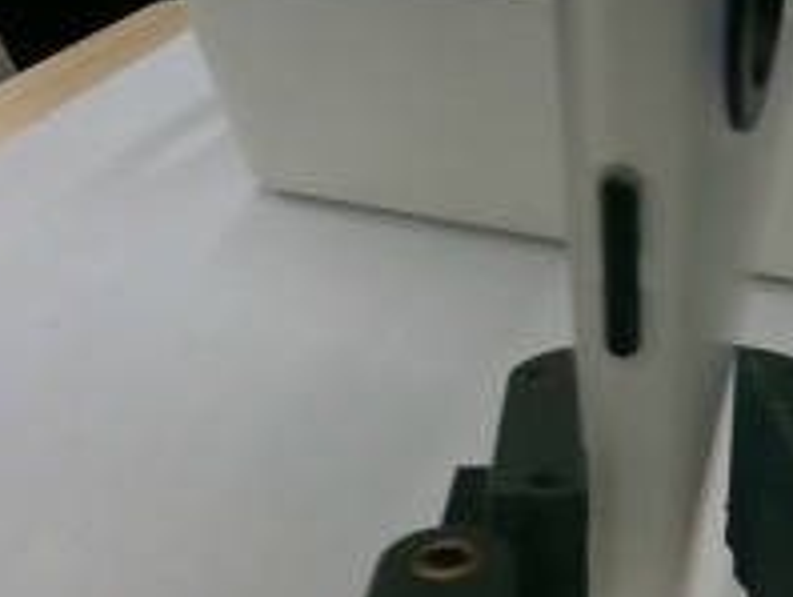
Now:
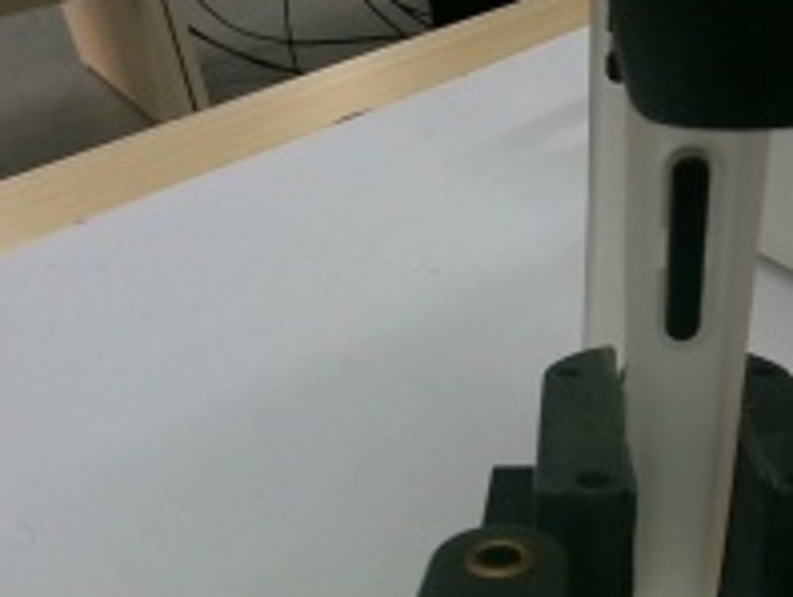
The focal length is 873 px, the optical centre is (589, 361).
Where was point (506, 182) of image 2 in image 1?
[123, 212]
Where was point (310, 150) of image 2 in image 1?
out of view
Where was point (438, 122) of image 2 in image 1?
[27, 172]
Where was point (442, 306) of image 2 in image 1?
[80, 355]
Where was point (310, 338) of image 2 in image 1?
out of view
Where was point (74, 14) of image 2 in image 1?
out of view
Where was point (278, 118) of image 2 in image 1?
out of view
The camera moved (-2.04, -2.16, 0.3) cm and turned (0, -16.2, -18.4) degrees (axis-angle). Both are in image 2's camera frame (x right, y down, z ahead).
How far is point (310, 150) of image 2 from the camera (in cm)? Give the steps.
In image 1: out of view, so can't triangulate
Estimated depth ≈ 39.7 cm
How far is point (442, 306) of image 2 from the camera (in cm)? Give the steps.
In image 1: (80, 355)
Lens distortion: small
Without the rotation = (80, 355) rotated by (0, 16.2, 18.4) degrees = (391, 249)
Disparity in y = 249 - 306 = -57 px
Pixels from centre = 249 - 361 = -112 px
Depth = (focal length * move down - pixels from centre * move ahead) / disparity = (873 * (-2.16) - (-112) * 0.3) / (-57) = (-1885.68 - (-33.6)) / (-57) = -1852.08 / (-57) = 32.5 cm
